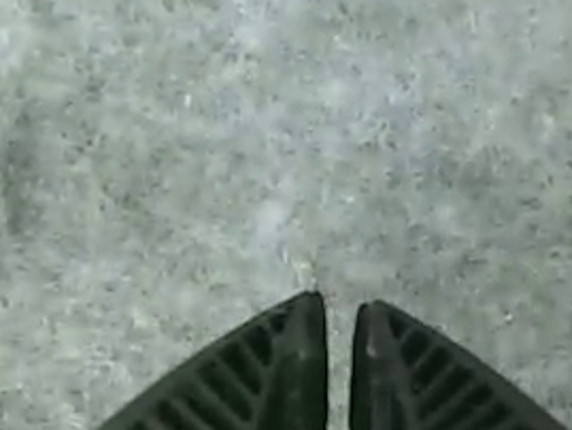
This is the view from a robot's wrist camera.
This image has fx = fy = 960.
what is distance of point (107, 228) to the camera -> Point (107, 228) sits 6.6 in from the camera.
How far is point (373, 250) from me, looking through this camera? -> The camera sees point (373, 250) at a depth of 6.5 in.
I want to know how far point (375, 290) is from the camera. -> Relative to the camera, point (375, 290) sits at a depth of 6.5 in.
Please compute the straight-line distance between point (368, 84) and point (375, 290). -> As the crow flies, point (368, 84) to point (375, 290) is 1.4 in.
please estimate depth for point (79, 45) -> The camera depth at point (79, 45) is 6.7 in.
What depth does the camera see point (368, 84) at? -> Looking through the camera, point (368, 84) is about 6.6 in away.
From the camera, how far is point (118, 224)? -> Point (118, 224) appears at a camera distance of 6.6 in.
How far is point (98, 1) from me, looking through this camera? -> In this image, the depth of point (98, 1) is roughly 6.7 in.
